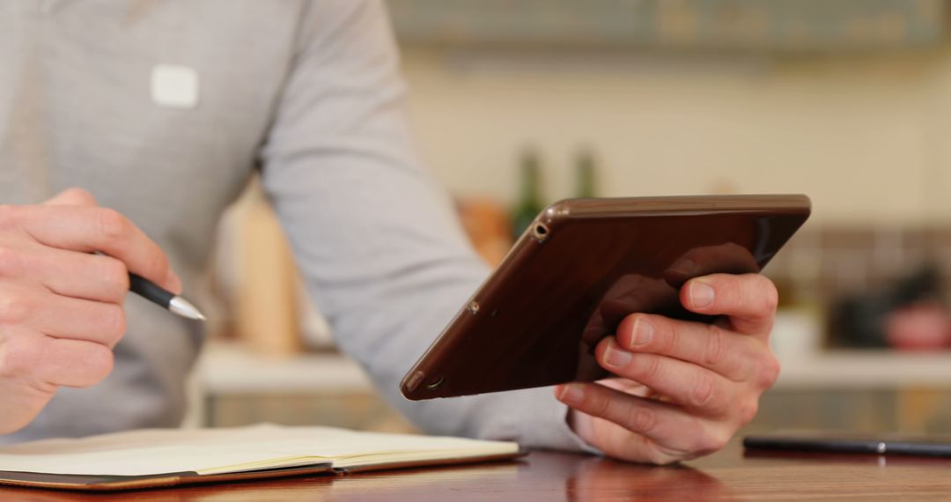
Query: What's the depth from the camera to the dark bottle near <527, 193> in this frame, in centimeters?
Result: 244.8 centimeters
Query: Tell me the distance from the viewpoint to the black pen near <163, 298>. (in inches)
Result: 31.7 inches
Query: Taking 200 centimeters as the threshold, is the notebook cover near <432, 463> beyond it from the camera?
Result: Nope
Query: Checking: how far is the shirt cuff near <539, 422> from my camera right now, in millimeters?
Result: 923 millimeters
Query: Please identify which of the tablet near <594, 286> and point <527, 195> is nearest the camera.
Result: The tablet near <594, 286>
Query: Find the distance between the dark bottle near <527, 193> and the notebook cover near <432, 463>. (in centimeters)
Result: 165.2 centimeters
